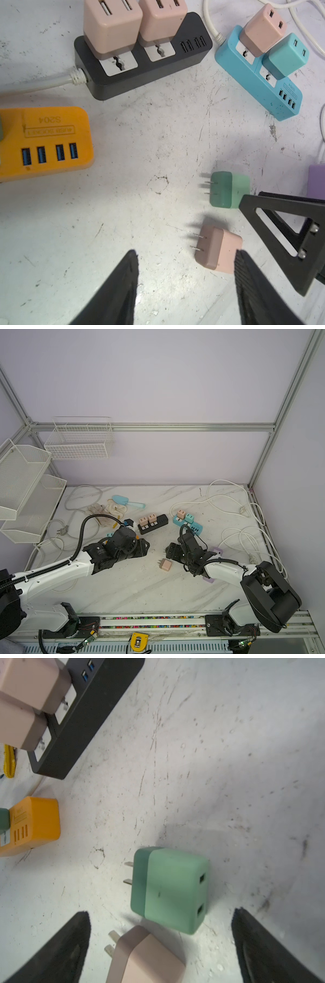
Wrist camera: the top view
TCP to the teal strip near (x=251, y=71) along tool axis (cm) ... 23.7
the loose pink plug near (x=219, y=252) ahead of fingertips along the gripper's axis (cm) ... 8.0
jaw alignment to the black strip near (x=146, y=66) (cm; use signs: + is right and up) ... -4.4, 7.4
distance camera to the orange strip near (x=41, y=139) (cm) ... 15.2
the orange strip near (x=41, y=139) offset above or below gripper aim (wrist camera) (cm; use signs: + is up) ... 2.9
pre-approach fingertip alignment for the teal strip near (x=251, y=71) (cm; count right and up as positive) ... 9.3, 6.2
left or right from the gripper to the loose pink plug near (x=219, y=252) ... right
